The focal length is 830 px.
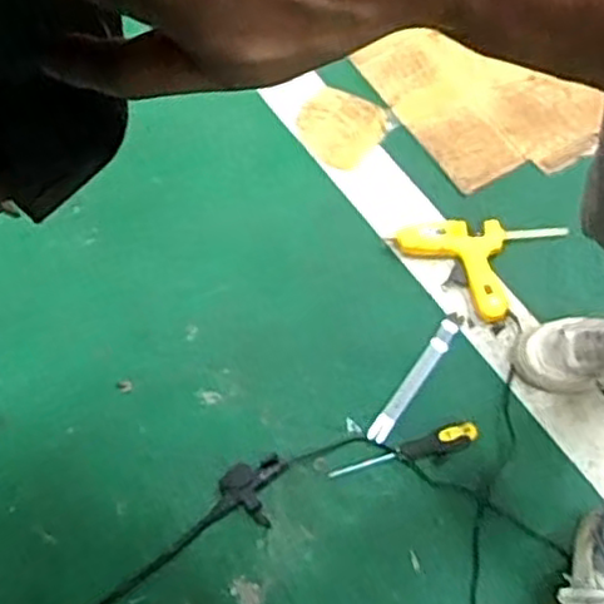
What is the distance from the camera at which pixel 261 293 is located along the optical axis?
1288mm

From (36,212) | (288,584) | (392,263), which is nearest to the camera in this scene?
(36,212)

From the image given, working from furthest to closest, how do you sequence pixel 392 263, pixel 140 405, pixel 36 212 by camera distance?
pixel 392 263 → pixel 140 405 → pixel 36 212

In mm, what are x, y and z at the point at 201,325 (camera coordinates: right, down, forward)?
(-152, 35, 1260)

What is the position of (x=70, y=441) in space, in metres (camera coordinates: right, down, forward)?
(-0.321, 0.194, 1.171)

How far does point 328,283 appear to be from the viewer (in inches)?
51.16

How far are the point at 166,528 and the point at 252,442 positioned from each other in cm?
15.9

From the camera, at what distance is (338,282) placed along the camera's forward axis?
130.2 cm

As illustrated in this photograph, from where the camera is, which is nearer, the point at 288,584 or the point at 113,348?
the point at 288,584

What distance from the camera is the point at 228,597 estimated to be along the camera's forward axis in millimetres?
1065

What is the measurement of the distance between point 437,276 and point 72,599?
2.259 ft

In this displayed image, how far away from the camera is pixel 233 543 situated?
1099 millimetres

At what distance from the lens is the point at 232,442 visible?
1155mm

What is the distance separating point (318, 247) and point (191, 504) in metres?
0.452

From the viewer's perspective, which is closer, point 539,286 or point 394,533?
point 394,533

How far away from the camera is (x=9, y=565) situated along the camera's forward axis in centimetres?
108.0

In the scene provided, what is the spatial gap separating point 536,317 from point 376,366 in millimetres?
263

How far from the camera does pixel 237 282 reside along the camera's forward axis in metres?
1.300

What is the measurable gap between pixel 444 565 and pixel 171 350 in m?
0.491

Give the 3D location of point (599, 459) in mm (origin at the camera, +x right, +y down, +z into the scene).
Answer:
(427, 226, 1187)

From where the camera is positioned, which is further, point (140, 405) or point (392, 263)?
point (392, 263)

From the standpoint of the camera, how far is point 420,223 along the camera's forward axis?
1.300 m

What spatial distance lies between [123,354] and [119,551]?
0.953ft
